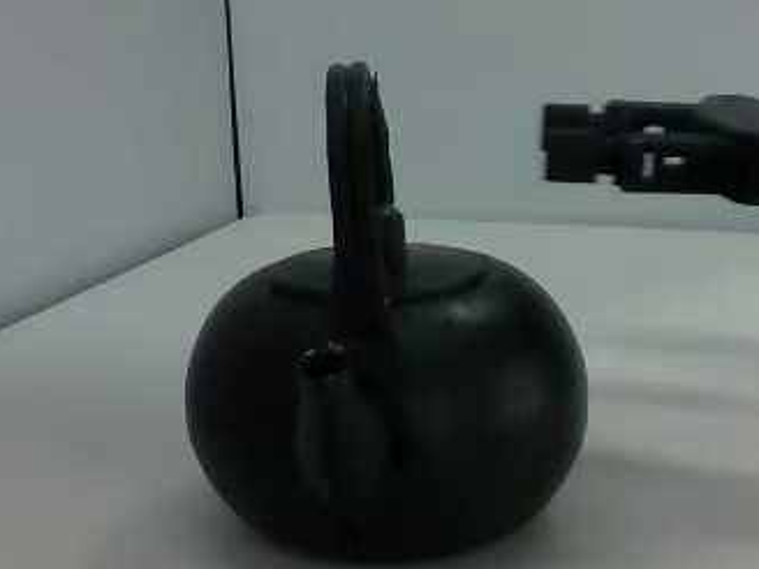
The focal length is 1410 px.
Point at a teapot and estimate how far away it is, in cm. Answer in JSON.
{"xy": [389, 387], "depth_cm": 42.1}
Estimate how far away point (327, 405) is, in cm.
38.2
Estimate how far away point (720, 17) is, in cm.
84.5
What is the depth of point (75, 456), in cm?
57.1
